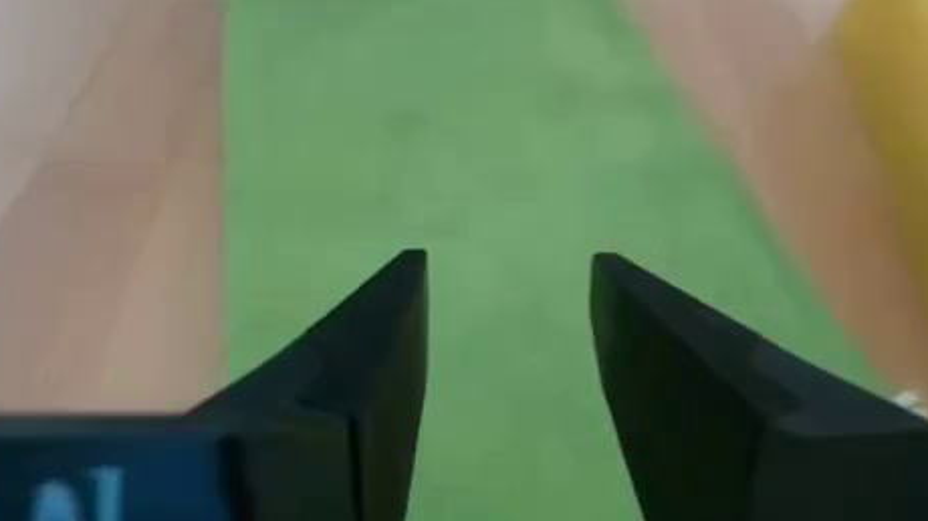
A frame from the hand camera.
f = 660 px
Prompt: distance camera the green towel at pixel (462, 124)
[A] 0.414 m [B] 0.180 m [C] 0.273 m
Response: C

Prompt: Where does the green towel sit laterally compared with the fingertips? Report lengths in m.
Response: left by 0.010 m

